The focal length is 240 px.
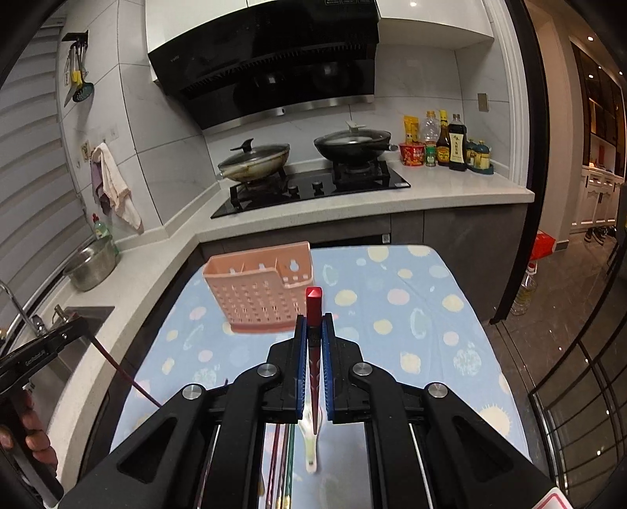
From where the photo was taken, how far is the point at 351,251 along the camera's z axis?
1.966 ft

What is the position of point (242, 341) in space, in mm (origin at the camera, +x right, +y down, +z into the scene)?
(-139, 150, 436)

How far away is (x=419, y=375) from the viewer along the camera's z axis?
31.7 cm

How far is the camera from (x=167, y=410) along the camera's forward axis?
47 millimetres

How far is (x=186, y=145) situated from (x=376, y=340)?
1147 mm

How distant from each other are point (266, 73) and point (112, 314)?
1.073m

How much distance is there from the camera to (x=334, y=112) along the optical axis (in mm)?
1053

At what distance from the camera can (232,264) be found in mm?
432

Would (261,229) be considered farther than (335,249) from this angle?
Yes

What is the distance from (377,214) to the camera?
0.753 meters

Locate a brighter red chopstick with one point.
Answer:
(314, 309)

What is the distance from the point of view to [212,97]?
2.826 ft

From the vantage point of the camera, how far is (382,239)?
2.642ft

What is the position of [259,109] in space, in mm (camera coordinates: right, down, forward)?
(-268, -744, 983)

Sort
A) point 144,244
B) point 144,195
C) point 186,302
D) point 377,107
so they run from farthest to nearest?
point 377,107, point 144,244, point 144,195, point 186,302

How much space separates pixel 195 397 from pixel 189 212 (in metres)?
1.071

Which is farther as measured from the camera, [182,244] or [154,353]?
[182,244]

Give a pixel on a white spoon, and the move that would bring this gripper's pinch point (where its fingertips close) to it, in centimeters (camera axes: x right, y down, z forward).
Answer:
(308,443), offset (-0.9, 20.3, 12.8)

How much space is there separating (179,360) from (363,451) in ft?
1.222
